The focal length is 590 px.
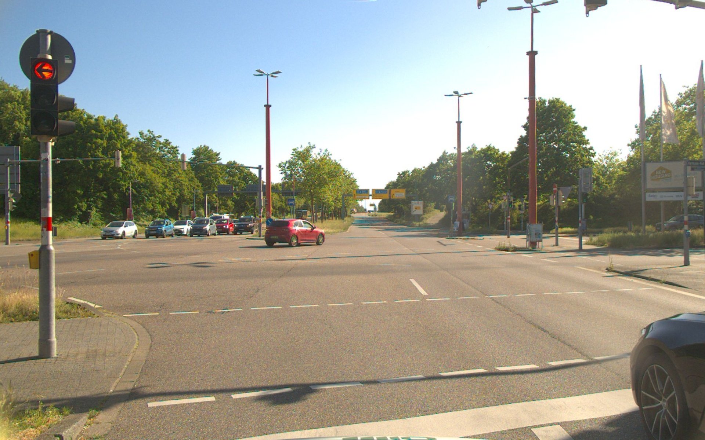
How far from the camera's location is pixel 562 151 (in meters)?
64.6

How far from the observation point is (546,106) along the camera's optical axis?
222 ft

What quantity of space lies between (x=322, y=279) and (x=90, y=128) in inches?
2243

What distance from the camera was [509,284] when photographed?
1429 cm

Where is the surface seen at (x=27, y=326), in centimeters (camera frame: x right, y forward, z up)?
(-479, 860, -153)

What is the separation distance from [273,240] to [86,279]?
53.1ft

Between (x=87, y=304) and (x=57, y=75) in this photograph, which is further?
(x=87, y=304)

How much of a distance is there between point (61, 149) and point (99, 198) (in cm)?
756

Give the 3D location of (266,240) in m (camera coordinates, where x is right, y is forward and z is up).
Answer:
(-4.84, 31.15, -1.22)

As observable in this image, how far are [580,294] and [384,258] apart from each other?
34.5 ft

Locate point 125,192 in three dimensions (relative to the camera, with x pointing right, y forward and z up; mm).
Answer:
(-28663, 72878, 2827)

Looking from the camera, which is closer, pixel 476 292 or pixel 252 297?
pixel 252 297

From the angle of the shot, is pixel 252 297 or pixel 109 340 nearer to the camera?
pixel 109 340

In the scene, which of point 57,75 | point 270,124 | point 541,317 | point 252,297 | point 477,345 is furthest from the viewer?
point 270,124

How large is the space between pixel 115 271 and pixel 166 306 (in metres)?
7.49

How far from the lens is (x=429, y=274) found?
16.7m

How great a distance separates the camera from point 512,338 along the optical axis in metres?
7.87

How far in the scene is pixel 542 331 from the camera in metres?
8.41

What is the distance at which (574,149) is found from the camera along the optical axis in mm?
67674

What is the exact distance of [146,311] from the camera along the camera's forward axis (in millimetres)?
10157

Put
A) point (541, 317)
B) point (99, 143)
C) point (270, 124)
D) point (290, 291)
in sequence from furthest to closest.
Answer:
point (99, 143) → point (270, 124) → point (290, 291) → point (541, 317)

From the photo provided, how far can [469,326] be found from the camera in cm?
875

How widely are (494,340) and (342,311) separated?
3288 millimetres
